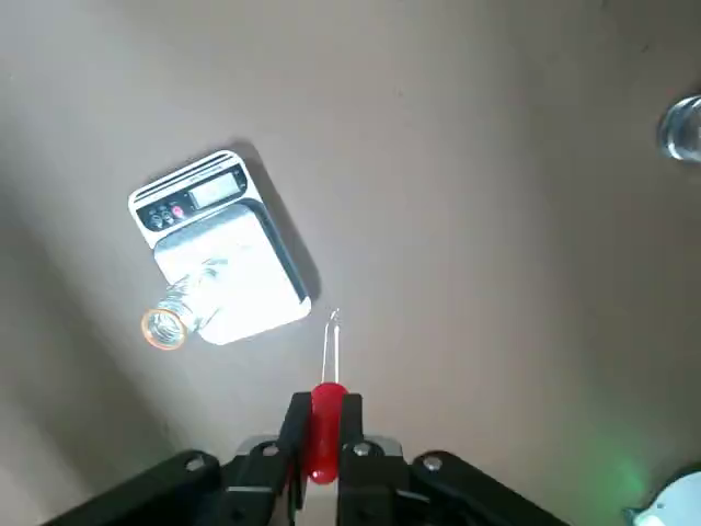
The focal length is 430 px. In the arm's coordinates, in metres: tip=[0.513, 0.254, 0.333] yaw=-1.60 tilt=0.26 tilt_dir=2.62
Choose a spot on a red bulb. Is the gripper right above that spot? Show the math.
Red bulb: pixel (323, 445)
Where the gripper would land: (381, 214)
Offset right in the picture: about 0.004 m
Offset up in the picture: about 0.010 m (measured parallel to the ground, though from here the point appears below the landing spot)
Picture right, in the arm's axes = (cos(yaw), sin(yaw)) = (cos(-1.60), sin(-1.60)) = (-0.029, -1.000)
Picture up, in the arm's axes = (-sin(yaw), cos(yaw)) = (1.000, -0.029)
Move = offset right * picture right + offset up * picture up = 0.004 * (-0.029, -1.000) + 0.010 * (1.000, -0.029) = (0.010, -0.004) m
Target = tip + move = (0.513, 0.254) + (0.010, -0.004) = (0.523, 0.250) m
Distance to move = sqrt(0.010^2 + (-0.004)^2) = 0.011 m
Lined up (within 0.02 m)? 0.011 < 0.02, so yes
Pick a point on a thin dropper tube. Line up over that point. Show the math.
Thin dropper tube: pixel (330, 352)
Where the gripper would land: (381, 214)
Offset right in the picture: about -0.061 m
Offset up in the picture: about -0.176 m
Picture right, in the arm's axes = (cos(yaw), sin(yaw)) = (cos(-1.60), sin(-1.60)) = (-0.029, -1.000)
Picture up, in the arm's axes = (-sin(yaw), cos(yaw)) = (1.000, -0.029)
Move = offset right * picture right + offset up * picture up = -0.061 * (-0.029, -1.000) + (-0.176) * (1.000, -0.029) = (-0.174, 0.066) m
Target = tip + move = (0.513, 0.254) + (-0.174, 0.066) = (0.339, 0.320) m
Distance to move = sqrt((-0.174)^2 + 0.066^2) = 0.186 m
Already lined up (within 0.02 m)? 0.186 >= 0.02, so no
